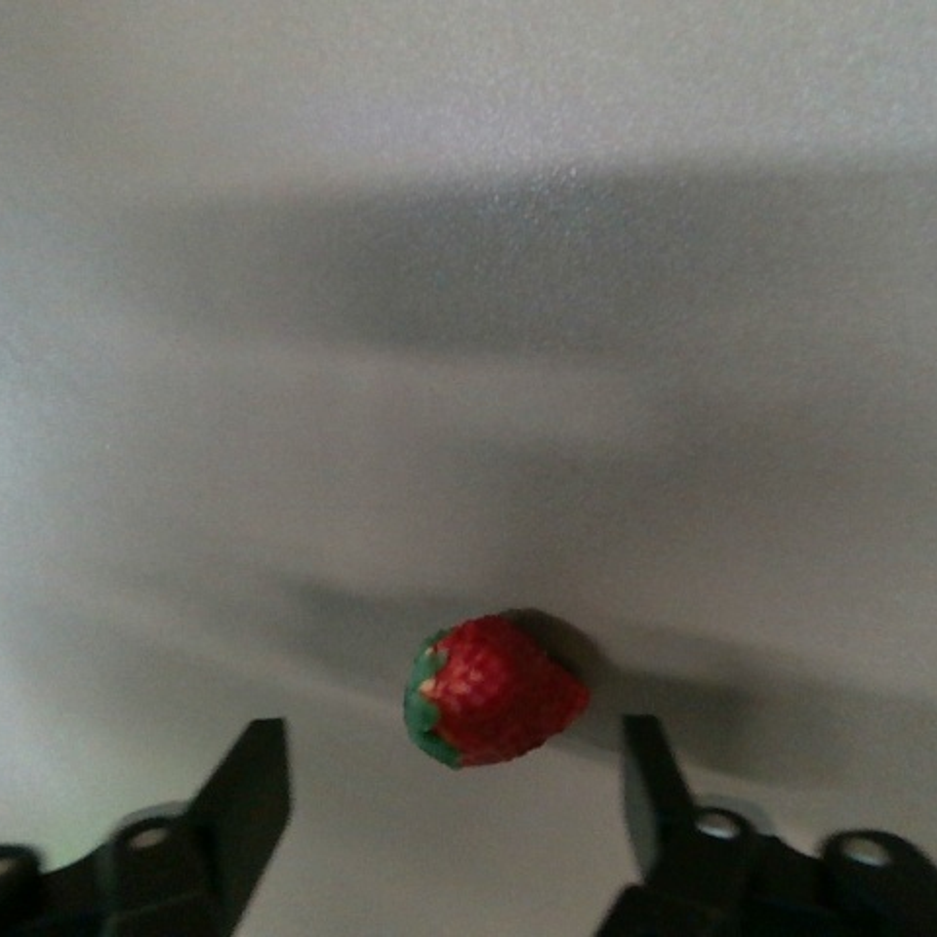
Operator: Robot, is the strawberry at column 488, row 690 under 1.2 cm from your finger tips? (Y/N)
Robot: N
